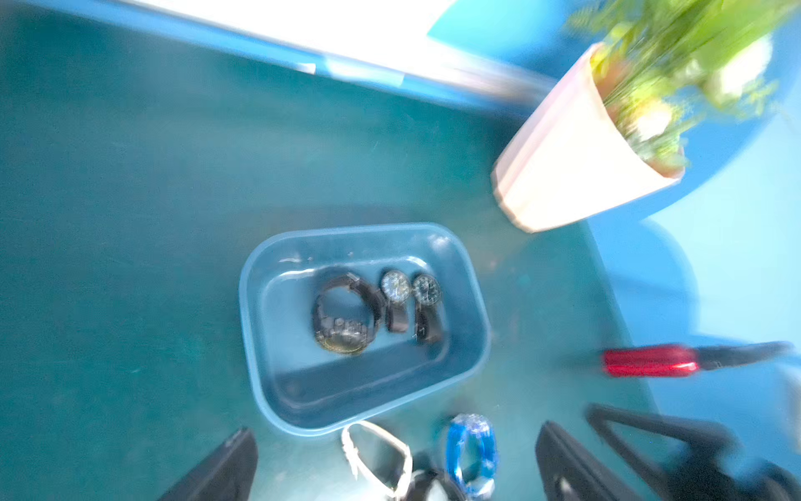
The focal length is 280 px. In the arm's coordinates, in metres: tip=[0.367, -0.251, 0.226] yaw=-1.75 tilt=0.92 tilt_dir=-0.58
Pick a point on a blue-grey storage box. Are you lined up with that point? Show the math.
Blue-grey storage box: pixel (318, 390)
Going straight down, the gripper lands at: (299, 390)
Error right in the picture ≈ 0.018 m
Error up in the picture ≈ -0.001 m
Picture right, in the arm's axes = (cos(yaw), sin(yaw)) = (cos(-1.75), sin(-1.75)) = (-0.178, -0.984)
Picture up, in the arm's axes = (-sin(yaw), cos(yaw)) = (0.984, -0.178)
Move = error right · picture right + error up · picture up = 0.018 · (-0.178, -0.984) + (-0.001) · (0.984, -0.178) = (-0.004, -0.018) m
Goal = tip + move = (0.367, -0.251) + (-0.004, -0.018) = (0.363, -0.269) m
Length of the move = √((-0.004)² + (-0.018)²) = 0.018 m
Lined up (within 0.02 m)? 0.018 < 0.02, so yes
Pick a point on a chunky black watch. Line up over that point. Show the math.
Chunky black watch: pixel (340, 335)
Going straight down, the gripper lands at: (299, 390)
Error right in the picture ≈ 0.024 m
Error up in the picture ≈ 0.045 m
Picture right, in the arm's axes = (cos(yaw), sin(yaw)) = (cos(-1.75), sin(-1.75)) = (-0.178, -0.984)
Picture up, in the arm's axes = (-sin(yaw), cos(yaw)) = (0.984, -0.178)
Move = error right · picture right + error up · picture up = 0.024 · (-0.178, -0.984) + 0.045 · (0.984, -0.178) = (0.040, -0.032) m
Goal = tip + move = (0.367, -0.251) + (0.040, -0.032) = (0.407, -0.283) m
Length of the move = √(0.040² + (-0.032)²) = 0.051 m
Lined up before the move (within 0.02 m)? 0.051 ≥ 0.02, so no
